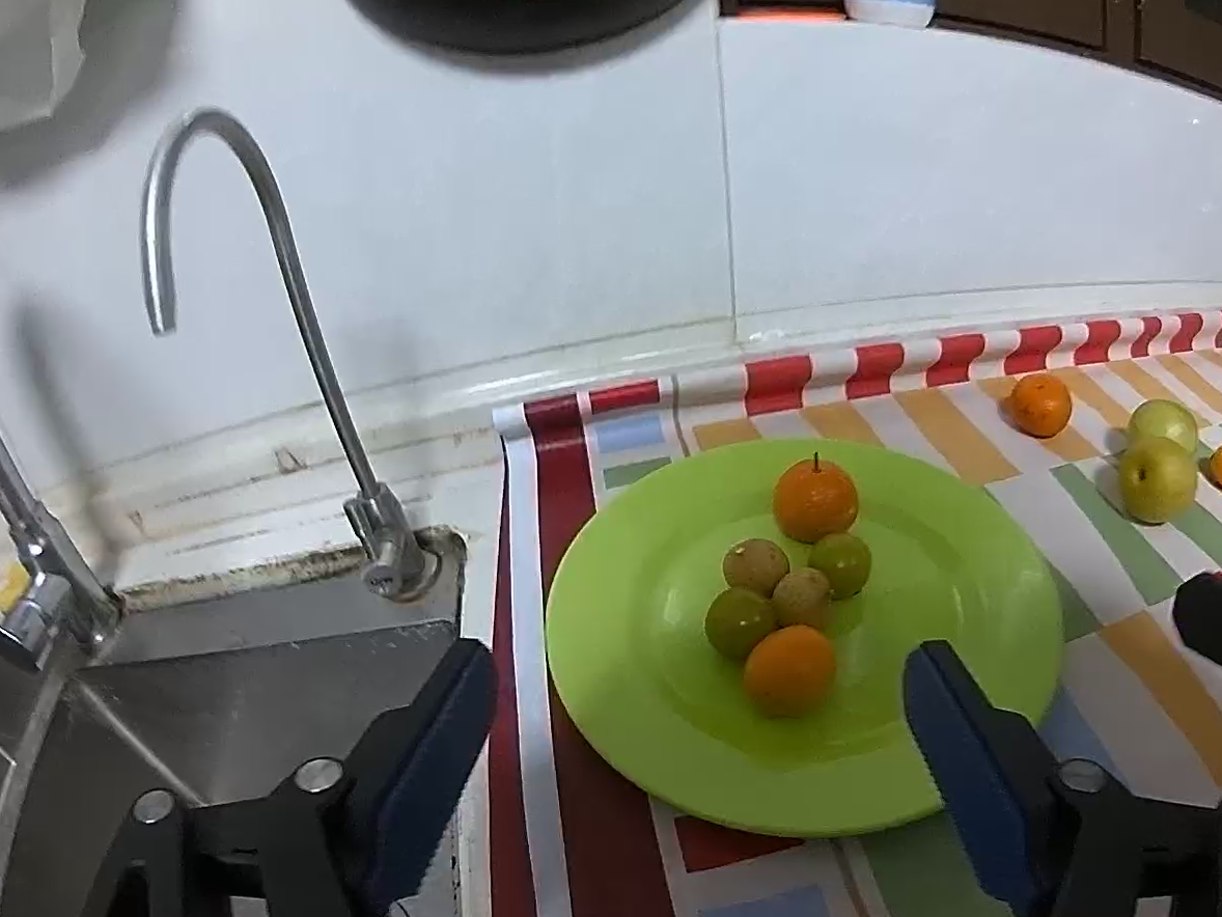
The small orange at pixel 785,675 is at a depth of 0.218 meters.
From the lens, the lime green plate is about 0.239 meters away.
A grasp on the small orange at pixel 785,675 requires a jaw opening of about 0.033 meters.
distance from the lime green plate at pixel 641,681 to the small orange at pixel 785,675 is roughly 0.058 meters
